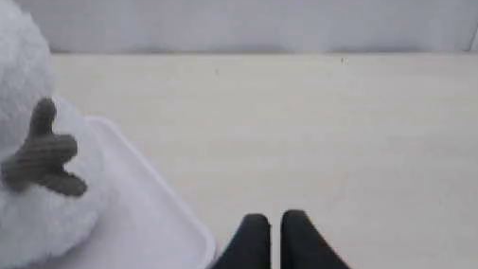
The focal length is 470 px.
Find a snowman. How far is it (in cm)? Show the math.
Location: (11, 129)
Edge pixels: (30, 15), (30, 263)
Span in the image = 263 - 15 = 248 px
Actual span ≈ 17.2 cm
Depth = focal length × actual span / span in the image = 470 × 17.2 / 248 = 32.6 cm
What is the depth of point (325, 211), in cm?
41.2
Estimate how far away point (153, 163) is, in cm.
46.7
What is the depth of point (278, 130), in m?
0.52
